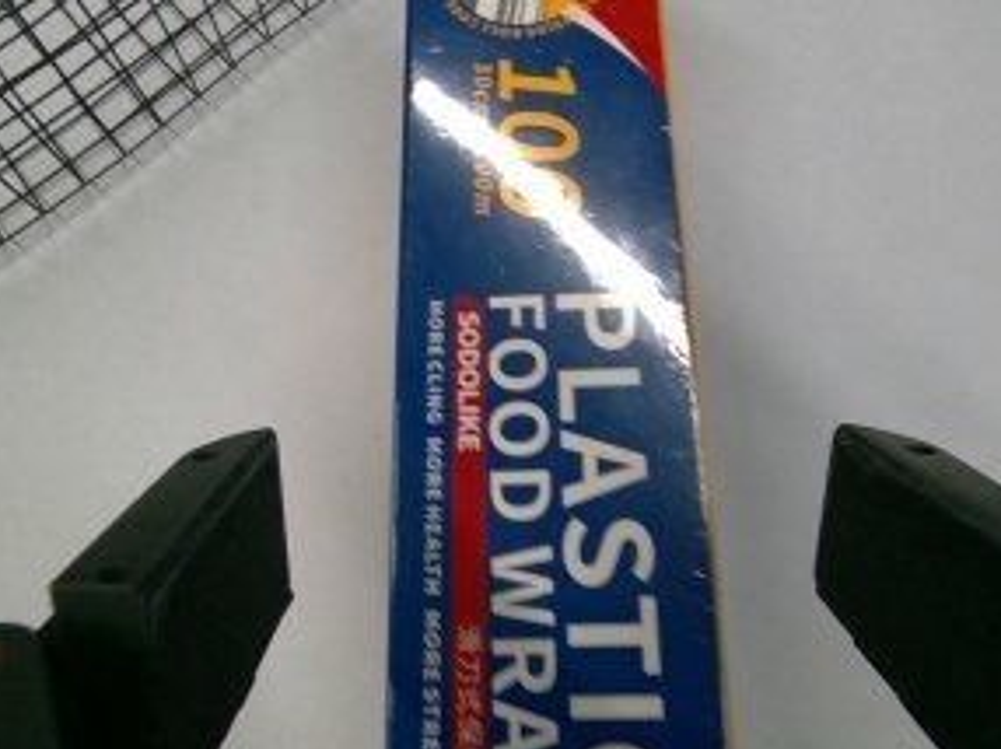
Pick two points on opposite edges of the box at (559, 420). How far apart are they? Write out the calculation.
True span: about 5.0 cm
Edge pixels: (393, 420), (698, 420)
Span in the image = 698 - 393 = 305 px
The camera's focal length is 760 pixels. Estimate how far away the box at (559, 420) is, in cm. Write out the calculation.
Distance from the camera = focal length * true span / span in the image = 760 * 5.0 / 305 = 12.5 cm
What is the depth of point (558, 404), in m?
0.127
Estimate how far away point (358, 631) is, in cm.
17.4
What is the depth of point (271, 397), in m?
0.190
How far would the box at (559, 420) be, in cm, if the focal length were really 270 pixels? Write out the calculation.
Distance from the camera = focal length * true span / span in the image = 270 * 5.0 / 305 = 4.4 cm
